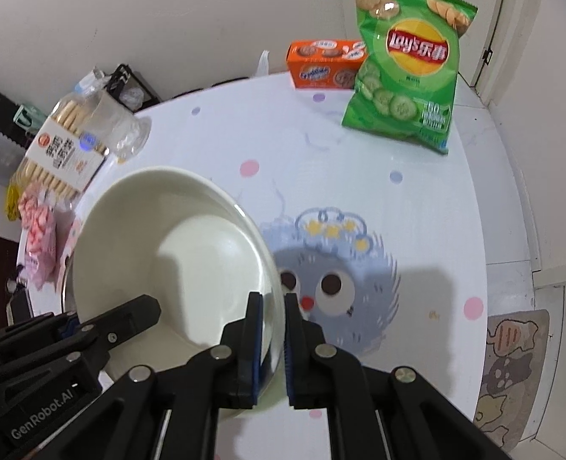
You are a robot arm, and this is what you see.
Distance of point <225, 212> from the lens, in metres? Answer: 0.130
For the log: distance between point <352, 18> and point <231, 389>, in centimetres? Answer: 103.4
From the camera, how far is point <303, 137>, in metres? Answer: 0.306
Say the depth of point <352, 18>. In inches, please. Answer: 26.5
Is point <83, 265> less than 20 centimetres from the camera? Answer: Yes
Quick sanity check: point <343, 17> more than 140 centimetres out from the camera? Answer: No
